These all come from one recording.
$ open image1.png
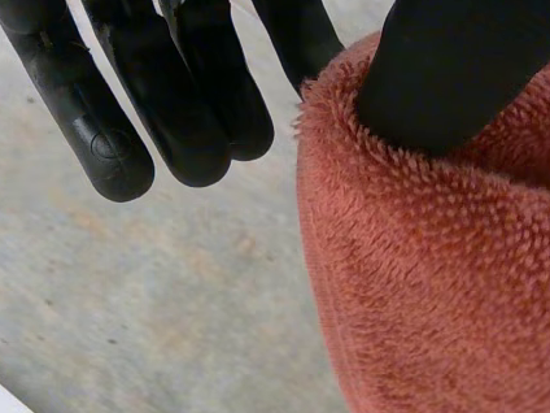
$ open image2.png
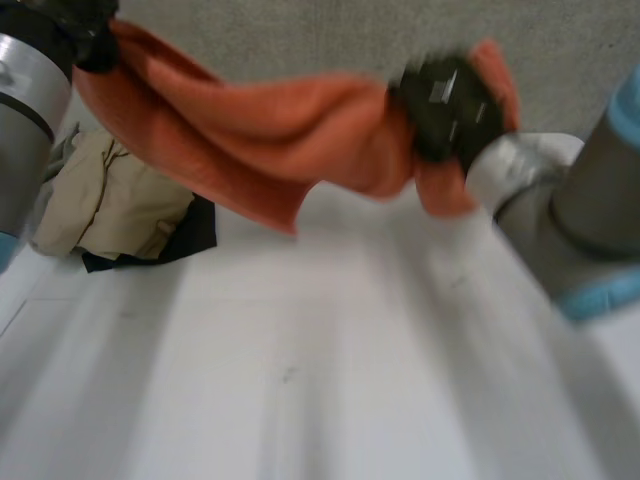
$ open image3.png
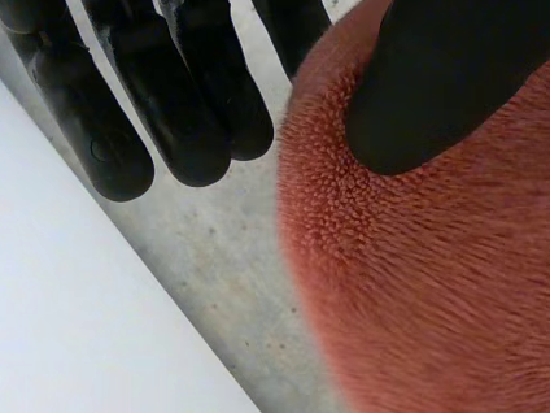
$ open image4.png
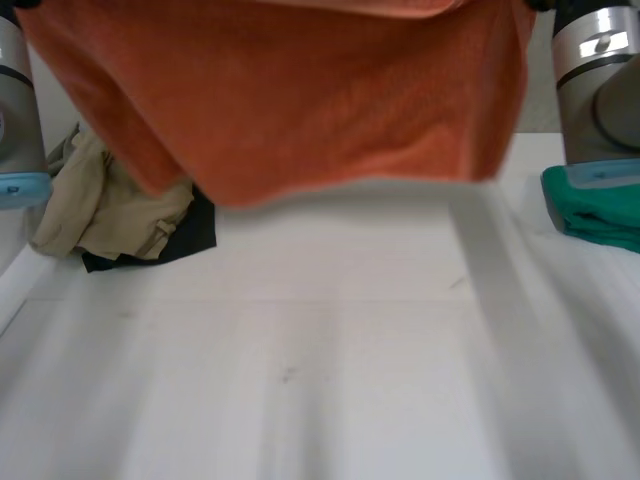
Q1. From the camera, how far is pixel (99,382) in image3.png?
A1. 427 mm

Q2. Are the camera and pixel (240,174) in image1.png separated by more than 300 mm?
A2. yes

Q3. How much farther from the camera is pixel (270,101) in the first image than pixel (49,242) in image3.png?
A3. 100 mm

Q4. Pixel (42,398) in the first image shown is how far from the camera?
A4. 614 mm

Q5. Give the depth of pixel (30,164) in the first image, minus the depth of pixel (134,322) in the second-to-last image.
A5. 93 mm

